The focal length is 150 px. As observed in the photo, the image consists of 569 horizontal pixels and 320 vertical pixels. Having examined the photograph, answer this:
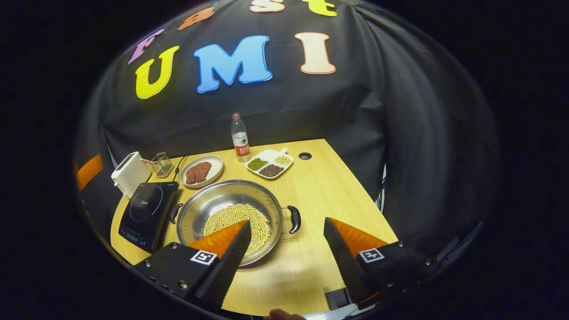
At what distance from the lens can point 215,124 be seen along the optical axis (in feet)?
1.94

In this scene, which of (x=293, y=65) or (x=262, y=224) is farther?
(x=293, y=65)

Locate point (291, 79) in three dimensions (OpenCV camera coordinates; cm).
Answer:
(2.8, -40.1, 50.7)

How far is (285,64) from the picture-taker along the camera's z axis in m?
0.46

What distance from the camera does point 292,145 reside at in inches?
26.56

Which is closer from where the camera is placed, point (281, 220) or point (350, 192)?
point (281, 220)

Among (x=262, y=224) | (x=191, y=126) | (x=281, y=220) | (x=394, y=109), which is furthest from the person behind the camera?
(x=191, y=126)

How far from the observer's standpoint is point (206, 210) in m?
0.33

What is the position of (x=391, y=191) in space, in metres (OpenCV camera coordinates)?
(0.581, 0.176, 0.604)

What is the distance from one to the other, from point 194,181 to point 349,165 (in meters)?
0.75

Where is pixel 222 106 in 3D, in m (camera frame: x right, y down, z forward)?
(-0.281, -0.284, 0.543)

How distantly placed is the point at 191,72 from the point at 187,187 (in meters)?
0.57

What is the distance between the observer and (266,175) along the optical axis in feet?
1.57

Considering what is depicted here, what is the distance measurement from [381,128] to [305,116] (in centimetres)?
38.3

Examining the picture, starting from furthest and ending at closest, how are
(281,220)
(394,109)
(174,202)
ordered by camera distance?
1. (394,109)
2. (174,202)
3. (281,220)

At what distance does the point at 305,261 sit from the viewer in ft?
0.74

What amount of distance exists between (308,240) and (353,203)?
0.562ft

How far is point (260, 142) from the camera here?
2.223ft

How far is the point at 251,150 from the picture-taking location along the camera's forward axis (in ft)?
2.19

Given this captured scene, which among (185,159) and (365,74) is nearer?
(365,74)

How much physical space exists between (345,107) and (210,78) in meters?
0.64

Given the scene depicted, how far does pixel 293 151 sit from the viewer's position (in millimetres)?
619

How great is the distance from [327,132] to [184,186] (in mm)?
709
